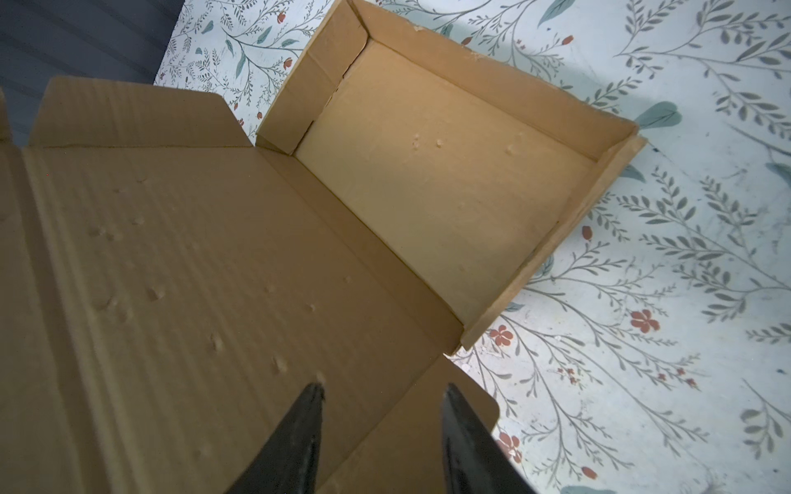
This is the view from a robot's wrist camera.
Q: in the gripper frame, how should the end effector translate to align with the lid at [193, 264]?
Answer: 10.9 cm left, then 0.2 cm up.
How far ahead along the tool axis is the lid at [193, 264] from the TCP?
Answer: Approximately 8.0 cm.
